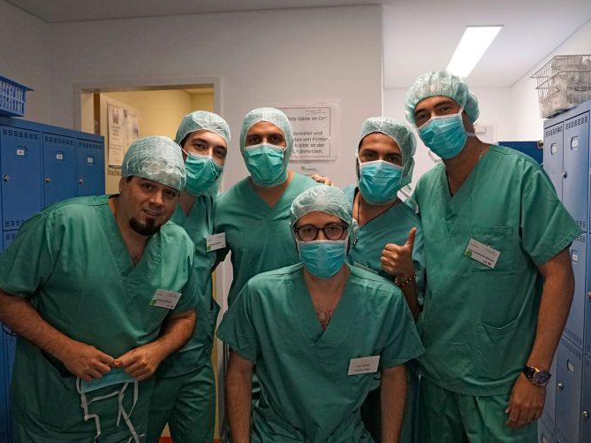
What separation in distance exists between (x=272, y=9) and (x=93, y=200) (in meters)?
2.38

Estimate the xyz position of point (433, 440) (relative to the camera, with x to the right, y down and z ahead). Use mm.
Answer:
(504, 802, 1768)

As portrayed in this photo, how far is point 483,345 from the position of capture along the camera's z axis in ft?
5.39

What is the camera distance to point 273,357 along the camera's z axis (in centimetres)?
166

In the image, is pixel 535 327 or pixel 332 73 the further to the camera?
pixel 332 73

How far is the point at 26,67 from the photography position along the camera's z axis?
11.7 feet

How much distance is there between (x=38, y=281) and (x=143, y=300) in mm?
322

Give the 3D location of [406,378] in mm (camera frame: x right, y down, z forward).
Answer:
(395, 558, 1722)

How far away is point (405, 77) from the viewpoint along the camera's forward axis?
5713mm

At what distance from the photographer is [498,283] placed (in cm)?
164

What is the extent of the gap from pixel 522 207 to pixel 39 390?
5.55ft

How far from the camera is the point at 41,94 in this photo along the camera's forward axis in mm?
3727

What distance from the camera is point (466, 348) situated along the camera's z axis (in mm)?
1673

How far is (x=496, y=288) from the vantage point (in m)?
1.64

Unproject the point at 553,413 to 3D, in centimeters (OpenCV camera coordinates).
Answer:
(148, 110, 277)

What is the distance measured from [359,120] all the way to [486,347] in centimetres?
214

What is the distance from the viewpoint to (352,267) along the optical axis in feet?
5.81

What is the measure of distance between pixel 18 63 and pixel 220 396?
2.69 meters

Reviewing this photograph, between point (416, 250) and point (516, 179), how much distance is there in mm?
437

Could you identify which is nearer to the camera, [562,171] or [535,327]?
[535,327]

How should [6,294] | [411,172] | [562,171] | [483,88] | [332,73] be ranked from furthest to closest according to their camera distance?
[483,88], [332,73], [562,171], [411,172], [6,294]

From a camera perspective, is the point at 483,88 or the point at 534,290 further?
the point at 483,88

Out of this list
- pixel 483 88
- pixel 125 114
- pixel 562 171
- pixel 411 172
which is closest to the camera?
pixel 411 172
